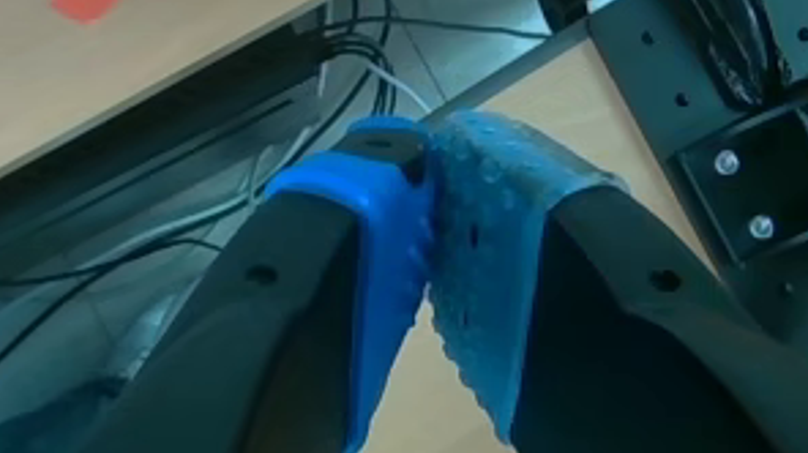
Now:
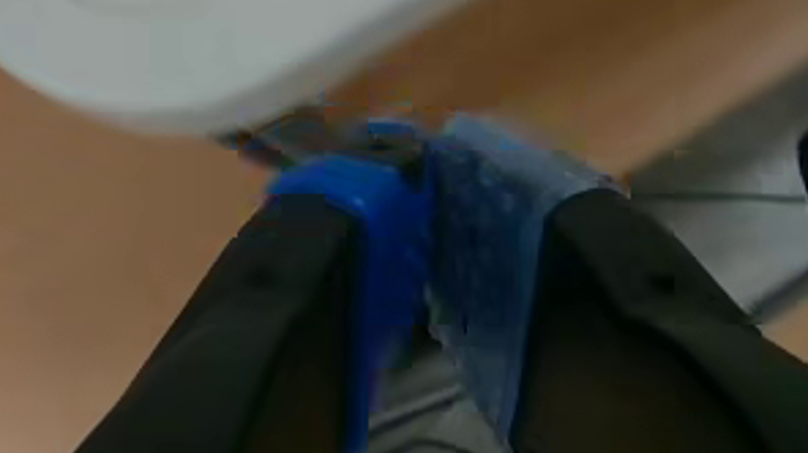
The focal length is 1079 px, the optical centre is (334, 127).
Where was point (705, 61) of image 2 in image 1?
out of view
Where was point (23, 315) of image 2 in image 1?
out of view
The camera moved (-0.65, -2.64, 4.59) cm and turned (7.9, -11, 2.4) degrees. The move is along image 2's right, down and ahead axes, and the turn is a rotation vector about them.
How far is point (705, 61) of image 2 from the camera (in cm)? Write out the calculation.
Same point in image 1: out of view, so can't triangulate
Depth ≈ 43.1 cm
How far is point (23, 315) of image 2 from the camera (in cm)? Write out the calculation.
Same point in image 1: out of view, so can't triangulate
Depth ≈ 47.1 cm
